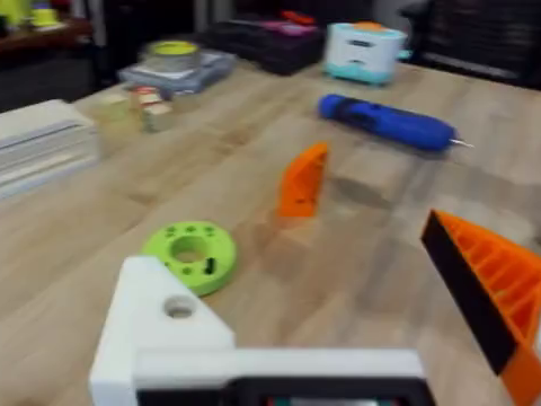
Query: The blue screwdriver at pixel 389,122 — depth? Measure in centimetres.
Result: 60.9 cm or so.
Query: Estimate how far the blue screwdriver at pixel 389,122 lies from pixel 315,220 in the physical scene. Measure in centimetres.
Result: It comes to 23.2 cm.
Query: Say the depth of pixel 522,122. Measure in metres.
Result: 0.718 m, roughly.
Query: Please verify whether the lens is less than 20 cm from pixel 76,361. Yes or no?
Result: No
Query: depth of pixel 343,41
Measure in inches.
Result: 30.3 in or so.
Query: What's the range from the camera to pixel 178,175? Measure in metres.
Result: It's 0.516 m away.
